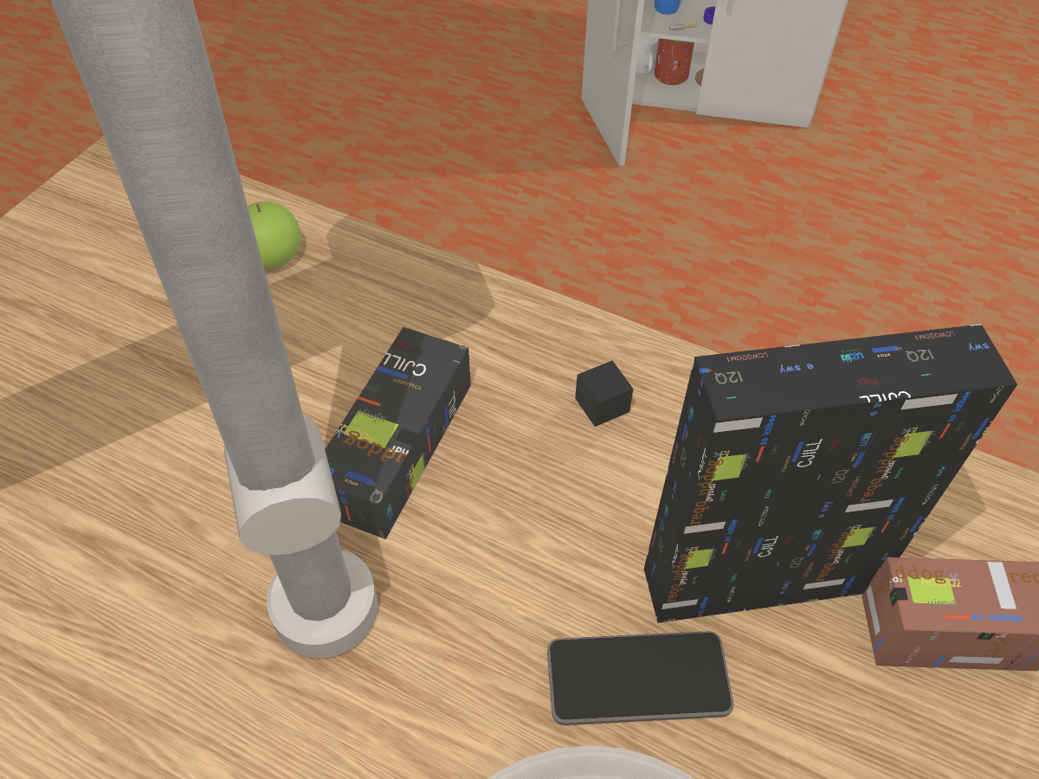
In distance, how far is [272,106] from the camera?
2.425 m

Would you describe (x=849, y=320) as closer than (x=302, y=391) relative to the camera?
No

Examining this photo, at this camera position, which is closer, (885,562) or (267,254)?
(885,562)

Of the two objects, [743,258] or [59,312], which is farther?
[743,258]

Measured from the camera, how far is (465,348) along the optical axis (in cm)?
88.7

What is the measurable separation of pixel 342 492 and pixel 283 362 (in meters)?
0.283

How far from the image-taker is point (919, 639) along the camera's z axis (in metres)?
0.721

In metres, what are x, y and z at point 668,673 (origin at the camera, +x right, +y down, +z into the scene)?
(0.117, 0.224, 0.751)

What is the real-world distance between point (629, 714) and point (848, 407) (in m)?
0.308

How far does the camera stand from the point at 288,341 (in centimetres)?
96.8

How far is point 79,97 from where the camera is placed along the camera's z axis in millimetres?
2441

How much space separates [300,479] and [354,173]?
177.8 centimetres

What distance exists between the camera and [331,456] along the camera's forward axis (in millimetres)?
812

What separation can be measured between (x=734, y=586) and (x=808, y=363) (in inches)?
9.31

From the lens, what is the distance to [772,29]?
7.219ft

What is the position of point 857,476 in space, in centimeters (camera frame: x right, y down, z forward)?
(22.7, 5.8, 64.0)

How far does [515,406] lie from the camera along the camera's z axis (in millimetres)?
920
